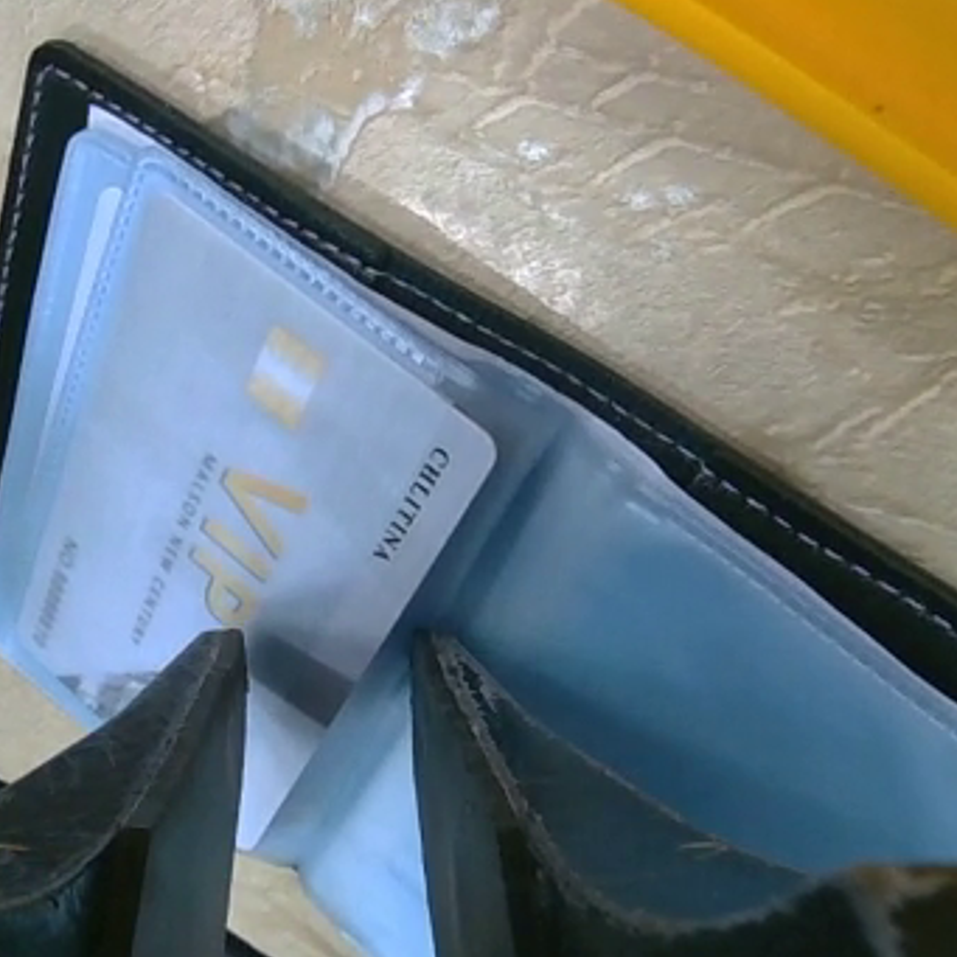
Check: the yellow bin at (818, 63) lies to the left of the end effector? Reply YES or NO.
NO

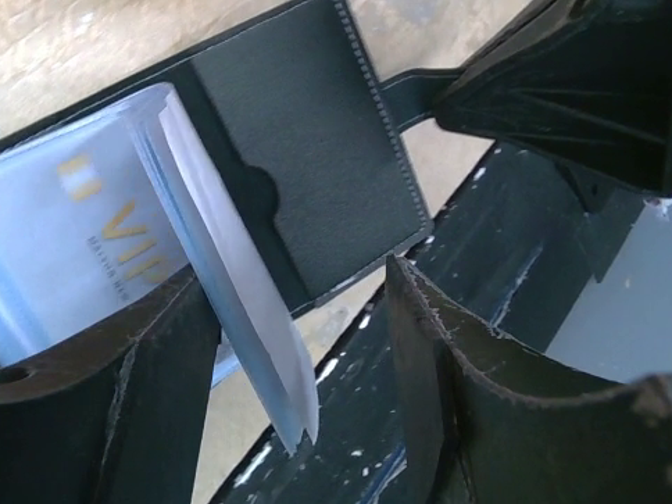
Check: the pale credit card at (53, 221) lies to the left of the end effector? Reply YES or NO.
YES

